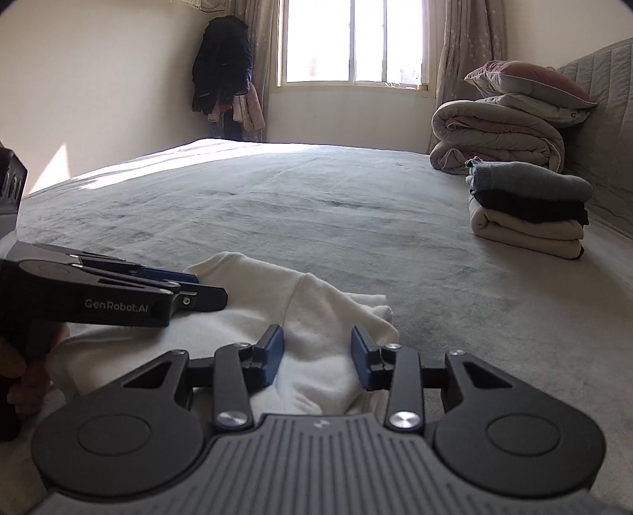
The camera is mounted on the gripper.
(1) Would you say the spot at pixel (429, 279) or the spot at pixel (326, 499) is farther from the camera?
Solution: As for the spot at pixel (429, 279) and the spot at pixel (326, 499), the farther away is the spot at pixel (429, 279).
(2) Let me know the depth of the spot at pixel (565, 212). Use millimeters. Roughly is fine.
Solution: The scene depth at the spot at pixel (565, 212) is 308 mm.
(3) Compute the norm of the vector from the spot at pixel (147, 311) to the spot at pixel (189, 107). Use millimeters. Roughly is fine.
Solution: A straight line from the spot at pixel (147, 311) to the spot at pixel (189, 107) would be 2787 mm long.
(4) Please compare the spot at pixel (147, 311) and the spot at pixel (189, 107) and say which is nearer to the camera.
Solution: Of the spot at pixel (147, 311) and the spot at pixel (189, 107), the one in front from the camera's view is the spot at pixel (147, 311).
